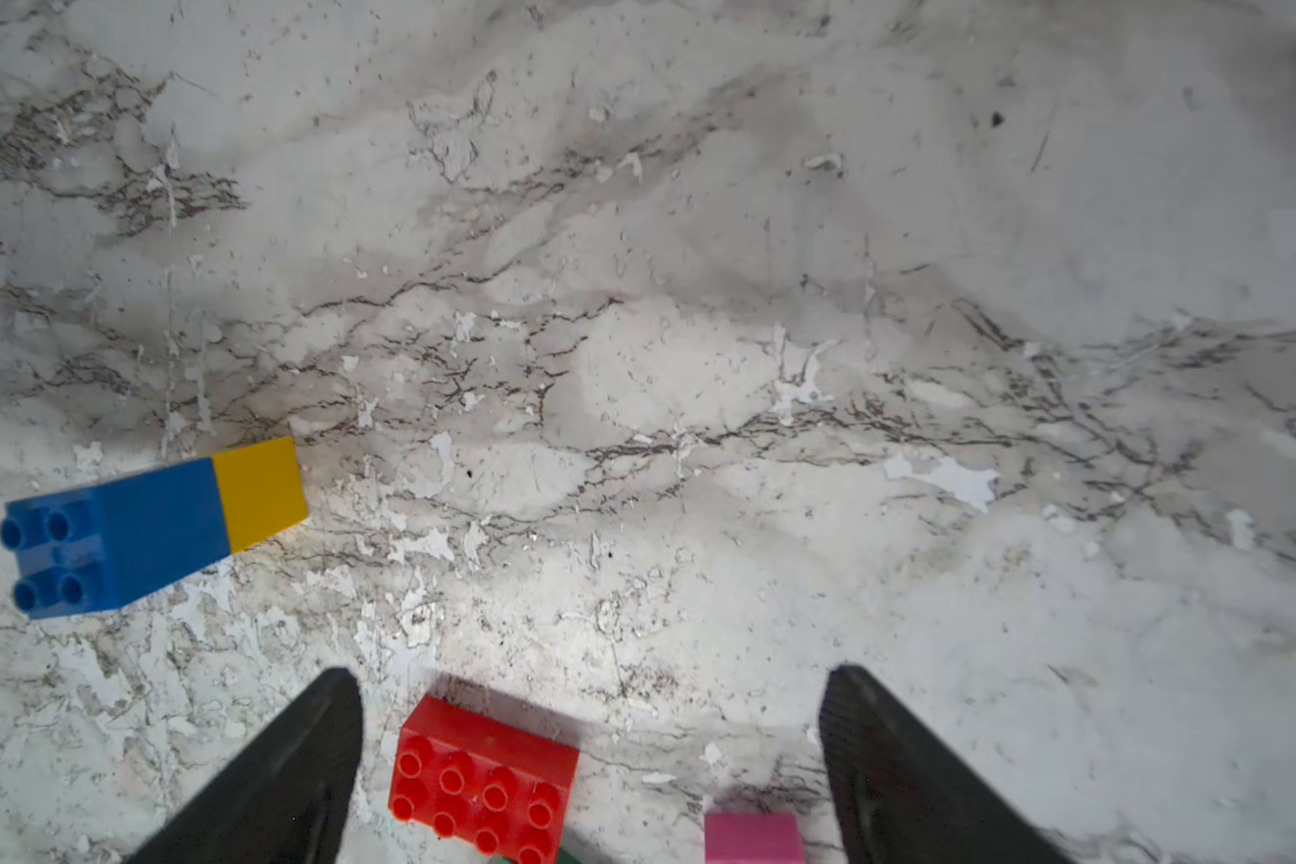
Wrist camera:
If this photo were mirrored left-to-right, would the lego seen at (480, 777) then appear to the right of the yellow brick seen at (261, 479)? Return JSON.
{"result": "no"}
If a printer prints this photo starting from its top edge, which of the lego seen at (480, 777) or the yellow brick seen at (261, 479) gets printed first? Return JSON.
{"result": "the yellow brick"}
If the lego seen at (480, 777) were exchanged with the yellow brick seen at (261, 479), would the lego seen at (480, 777) have to travel leftward in the camera's view? Return JSON.
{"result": "yes"}
Which is safer from a crop that removes the top part of the photo, the lego seen at (480, 777) or the yellow brick seen at (261, 479)? Return JSON.
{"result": "the lego"}
